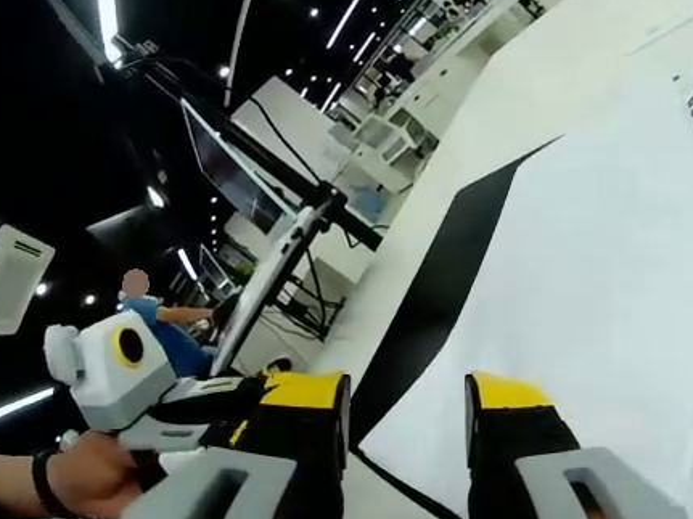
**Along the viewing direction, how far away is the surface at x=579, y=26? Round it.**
36 cm.

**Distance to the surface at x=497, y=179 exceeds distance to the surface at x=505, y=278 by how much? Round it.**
11 cm.

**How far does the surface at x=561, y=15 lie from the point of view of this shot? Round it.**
48 cm.

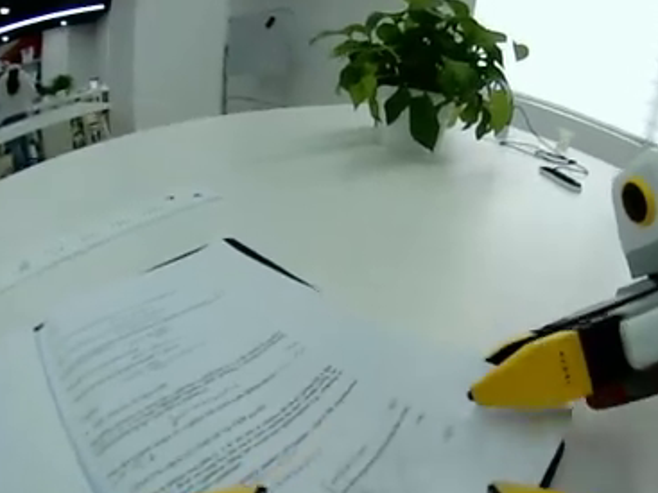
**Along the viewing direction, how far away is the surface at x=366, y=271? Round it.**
31 cm.

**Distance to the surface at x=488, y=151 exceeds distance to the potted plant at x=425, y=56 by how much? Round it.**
25 cm.

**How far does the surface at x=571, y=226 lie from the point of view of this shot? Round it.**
48 cm.

